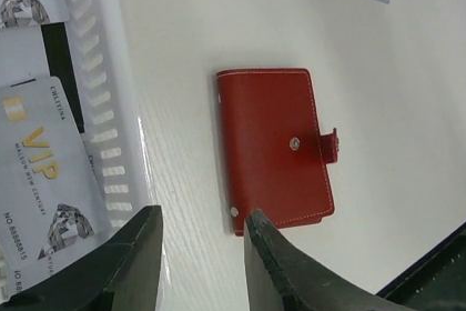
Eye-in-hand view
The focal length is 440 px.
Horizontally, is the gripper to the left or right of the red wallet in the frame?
left
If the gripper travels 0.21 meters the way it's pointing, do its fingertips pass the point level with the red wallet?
Yes.
